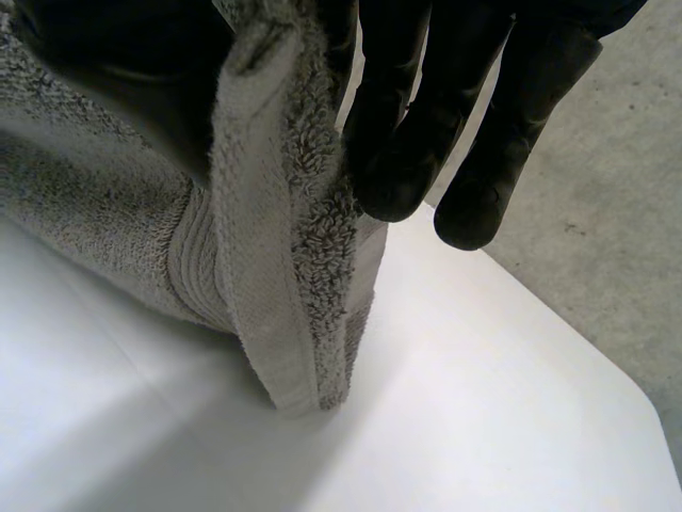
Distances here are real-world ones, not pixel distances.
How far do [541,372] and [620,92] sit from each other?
0.36m

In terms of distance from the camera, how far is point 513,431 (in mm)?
339

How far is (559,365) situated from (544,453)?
182 mm

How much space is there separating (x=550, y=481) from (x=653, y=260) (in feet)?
1.26

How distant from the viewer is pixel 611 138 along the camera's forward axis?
539 mm

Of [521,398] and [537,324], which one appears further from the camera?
[537,324]

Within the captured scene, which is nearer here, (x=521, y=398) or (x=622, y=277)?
(x=521, y=398)

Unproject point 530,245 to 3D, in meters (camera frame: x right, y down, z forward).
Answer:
(0.285, -0.010, 0.618)

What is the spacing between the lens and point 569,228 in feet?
1.93

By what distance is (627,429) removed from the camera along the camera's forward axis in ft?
1.51

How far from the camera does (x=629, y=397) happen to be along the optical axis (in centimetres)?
53.5

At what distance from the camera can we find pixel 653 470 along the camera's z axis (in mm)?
424

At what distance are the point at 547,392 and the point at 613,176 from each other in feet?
1.02

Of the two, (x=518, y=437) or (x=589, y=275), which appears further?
(x=589, y=275)

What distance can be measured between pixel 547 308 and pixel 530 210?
146 mm

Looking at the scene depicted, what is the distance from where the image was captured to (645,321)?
570 millimetres

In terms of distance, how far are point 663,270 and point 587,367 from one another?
16.5 centimetres

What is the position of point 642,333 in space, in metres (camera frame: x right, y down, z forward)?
(0.422, 0.112, 0.575)

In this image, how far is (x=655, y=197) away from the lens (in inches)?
20.93

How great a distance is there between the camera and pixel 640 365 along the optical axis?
0.58 metres

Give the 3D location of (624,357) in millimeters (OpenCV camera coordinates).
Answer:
(409, 150, 591)
